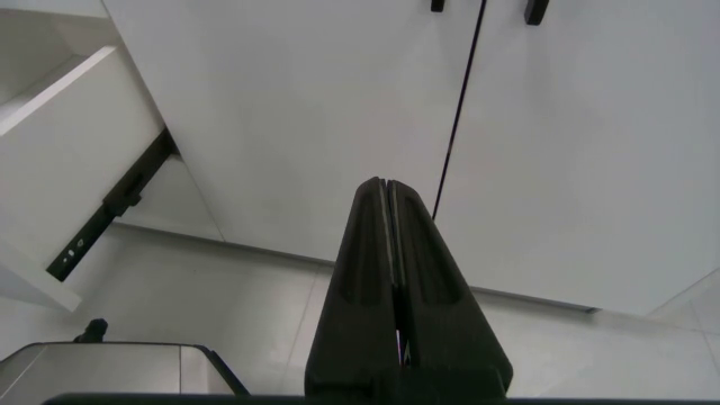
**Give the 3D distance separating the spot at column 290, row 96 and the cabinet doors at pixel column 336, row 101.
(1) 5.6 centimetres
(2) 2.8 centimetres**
1

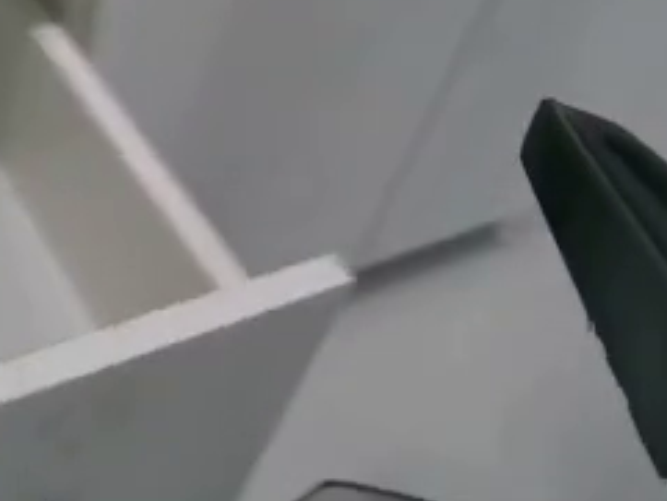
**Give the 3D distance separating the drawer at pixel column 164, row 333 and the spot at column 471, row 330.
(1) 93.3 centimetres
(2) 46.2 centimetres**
1

